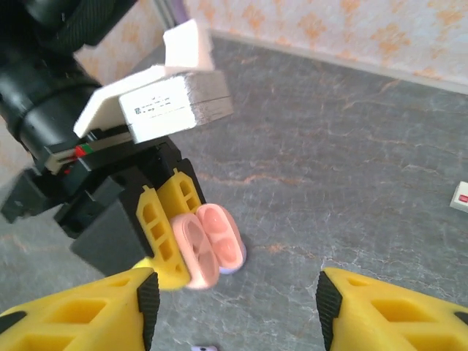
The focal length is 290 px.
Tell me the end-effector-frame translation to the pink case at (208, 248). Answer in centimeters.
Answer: left 1.9, down 4.9, forward 7.3
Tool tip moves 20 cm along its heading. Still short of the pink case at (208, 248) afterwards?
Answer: nope
